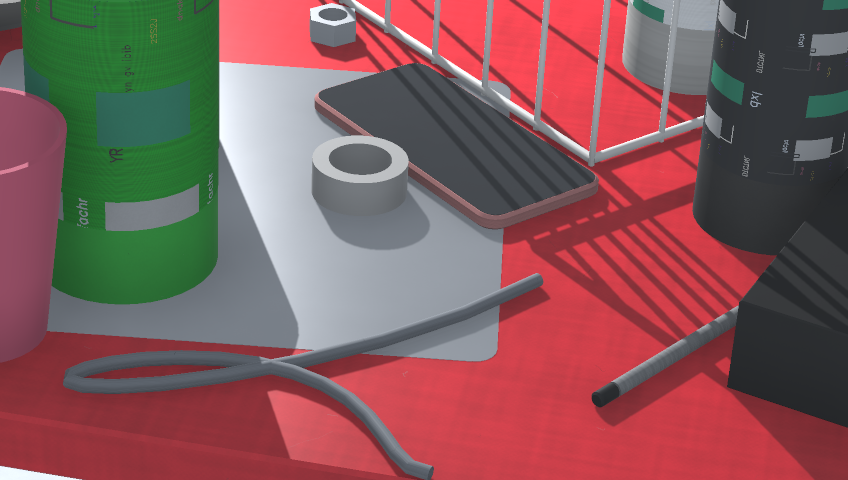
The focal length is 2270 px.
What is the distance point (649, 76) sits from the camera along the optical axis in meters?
1.263

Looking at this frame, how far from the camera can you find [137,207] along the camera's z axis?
1.026 meters

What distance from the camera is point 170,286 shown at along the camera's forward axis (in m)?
1.056

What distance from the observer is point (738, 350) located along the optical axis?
100.6 centimetres

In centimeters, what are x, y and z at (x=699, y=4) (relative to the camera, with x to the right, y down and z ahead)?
(14.9, -12.8, 123.0)

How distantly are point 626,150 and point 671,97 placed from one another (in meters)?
0.075

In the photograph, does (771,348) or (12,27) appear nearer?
(771,348)

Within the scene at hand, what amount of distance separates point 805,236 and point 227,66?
1.216ft

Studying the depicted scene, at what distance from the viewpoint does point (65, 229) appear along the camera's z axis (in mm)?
1038

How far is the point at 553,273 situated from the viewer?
109.3 cm

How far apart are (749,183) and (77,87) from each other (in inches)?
13.00

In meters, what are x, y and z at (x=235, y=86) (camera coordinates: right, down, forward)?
(-0.103, -0.084, 1.240)

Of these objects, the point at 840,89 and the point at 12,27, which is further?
the point at 12,27

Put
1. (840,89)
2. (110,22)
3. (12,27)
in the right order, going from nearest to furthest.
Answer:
(110,22)
(840,89)
(12,27)

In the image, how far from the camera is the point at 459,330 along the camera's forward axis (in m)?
1.047

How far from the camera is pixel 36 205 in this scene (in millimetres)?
969

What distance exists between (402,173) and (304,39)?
0.625 ft
